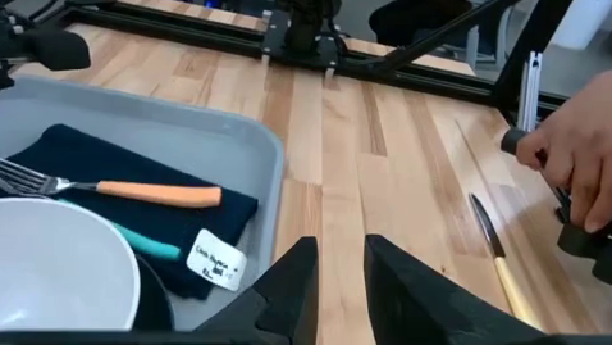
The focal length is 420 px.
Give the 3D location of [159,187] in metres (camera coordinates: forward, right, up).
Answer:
(0.379, -0.134, -0.014)

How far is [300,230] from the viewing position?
1.337ft

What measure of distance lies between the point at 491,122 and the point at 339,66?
0.882 ft

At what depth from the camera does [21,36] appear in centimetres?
32.0

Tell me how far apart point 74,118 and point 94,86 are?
5.0 centimetres

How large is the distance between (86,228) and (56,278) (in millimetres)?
40

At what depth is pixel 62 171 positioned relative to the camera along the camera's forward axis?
39.0 cm

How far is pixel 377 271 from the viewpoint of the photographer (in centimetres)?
9.0

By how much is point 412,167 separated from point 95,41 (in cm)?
50.1

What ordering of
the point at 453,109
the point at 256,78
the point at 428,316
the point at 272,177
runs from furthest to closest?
the point at 453,109 → the point at 256,78 → the point at 272,177 → the point at 428,316

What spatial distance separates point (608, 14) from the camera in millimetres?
4063

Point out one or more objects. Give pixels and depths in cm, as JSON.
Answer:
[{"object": "orange-handled fork", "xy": [105, 187], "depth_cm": 37.5}]

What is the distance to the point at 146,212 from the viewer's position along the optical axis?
0.37 meters

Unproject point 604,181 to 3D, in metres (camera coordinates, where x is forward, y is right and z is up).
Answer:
(0.325, 0.238, -0.007)

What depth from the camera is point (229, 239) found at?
1.189ft

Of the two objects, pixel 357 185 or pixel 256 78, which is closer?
pixel 357 185

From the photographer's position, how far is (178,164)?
0.44 meters

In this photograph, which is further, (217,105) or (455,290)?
(217,105)
